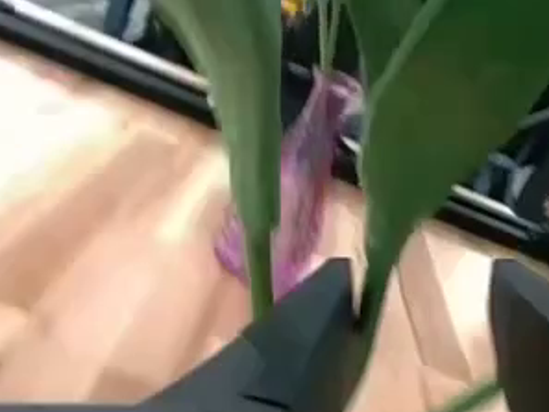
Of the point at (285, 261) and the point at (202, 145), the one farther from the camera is the point at (202, 145).
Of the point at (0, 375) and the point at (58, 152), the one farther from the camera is the point at (58, 152).
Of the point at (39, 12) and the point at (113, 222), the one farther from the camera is the point at (39, 12).
